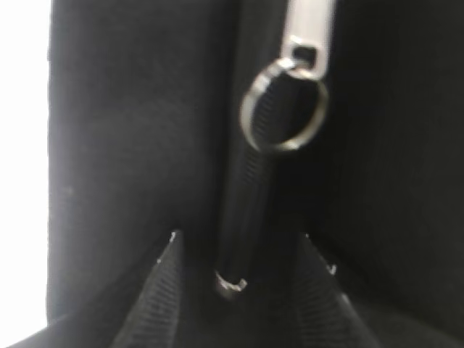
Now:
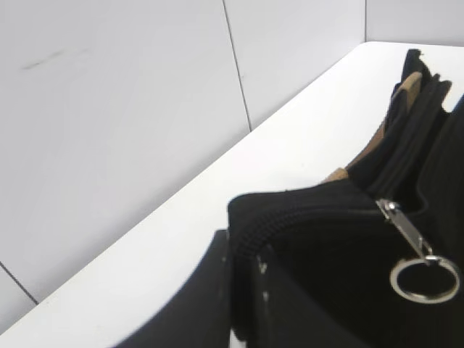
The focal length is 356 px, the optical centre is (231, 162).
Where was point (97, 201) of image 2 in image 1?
out of view
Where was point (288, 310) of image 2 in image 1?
on the gripper
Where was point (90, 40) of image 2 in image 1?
out of view
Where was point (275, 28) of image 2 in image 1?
out of view
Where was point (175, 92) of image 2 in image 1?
out of view
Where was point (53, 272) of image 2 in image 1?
out of view
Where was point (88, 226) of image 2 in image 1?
out of view
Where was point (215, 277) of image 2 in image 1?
on the gripper
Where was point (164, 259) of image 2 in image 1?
out of view
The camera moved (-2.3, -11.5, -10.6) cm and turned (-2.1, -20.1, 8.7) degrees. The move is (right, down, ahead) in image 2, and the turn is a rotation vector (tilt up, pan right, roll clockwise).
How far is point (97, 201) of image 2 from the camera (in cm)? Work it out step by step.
Match in image 1: out of view, so can't triangulate
Estimated depth ≈ 42.7 cm
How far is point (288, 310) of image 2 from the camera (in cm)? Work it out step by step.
Match in image 1: it moves with the camera, so can't triangulate
Estimated depth ≈ 7.3 cm
